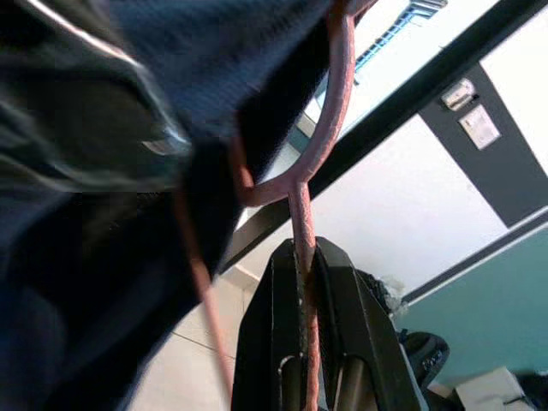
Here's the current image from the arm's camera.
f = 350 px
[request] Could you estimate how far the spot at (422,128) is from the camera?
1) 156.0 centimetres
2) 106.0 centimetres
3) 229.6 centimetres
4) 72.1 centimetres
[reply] 2)
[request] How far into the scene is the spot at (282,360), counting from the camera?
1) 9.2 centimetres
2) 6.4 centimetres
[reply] 2)
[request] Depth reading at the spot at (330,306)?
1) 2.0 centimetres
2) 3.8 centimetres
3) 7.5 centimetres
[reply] 3)
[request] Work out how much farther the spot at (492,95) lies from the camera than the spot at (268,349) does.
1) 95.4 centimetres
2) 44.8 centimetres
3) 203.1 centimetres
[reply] 1)
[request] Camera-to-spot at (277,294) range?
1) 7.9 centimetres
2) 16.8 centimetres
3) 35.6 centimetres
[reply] 1)
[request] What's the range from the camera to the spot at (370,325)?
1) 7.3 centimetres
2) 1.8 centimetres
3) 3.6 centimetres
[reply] 1)
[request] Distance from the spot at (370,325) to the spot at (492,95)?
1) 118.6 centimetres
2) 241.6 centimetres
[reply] 1)
